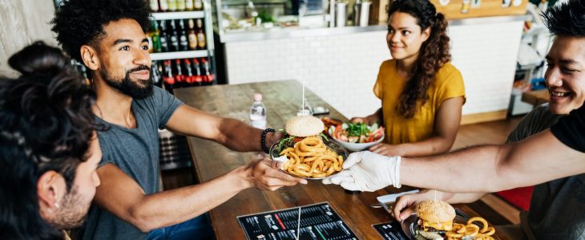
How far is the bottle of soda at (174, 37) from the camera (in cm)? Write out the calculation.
Opposite edges: (173, 19), (174, 51)
Actual span ≈ 33.0 cm
Span in pixels = √((174 - 173)² + (51 - 19)²) = 32 px
Focal length ≈ 390 px
Depth = focal length · actual span / span in pixels = 390 · 33.0 / 32 = 402.2 cm
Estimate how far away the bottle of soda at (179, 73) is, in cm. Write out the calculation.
Opposite edges: (176, 59), (181, 83)
Actual span ≈ 27.0 cm
Span in pixels = √((181 - 176)² + (83 - 59)²) = 25 px
Depth = focal length · actual span / span in pixels = 390 · 27.0 / 25 = 421.2 cm
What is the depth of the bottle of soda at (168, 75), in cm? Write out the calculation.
Opposite edges: (169, 60), (169, 91)
Actual span ≈ 33.1 cm
Span in pixels = 91 - 60 = 31 px
Depth = focal length · actual span / span in pixels = 390 · 33.1 / 31 = 416.4 cm
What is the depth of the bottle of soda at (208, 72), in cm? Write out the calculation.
Opposite edges: (206, 57), (210, 84)
Actual span ≈ 29.0 cm
Span in pixels = √((210 - 206)² + (84 - 57)²) = 27 px
Depth = focal length · actual span / span in pixels = 390 · 29.0 / 27 = 418.9 cm
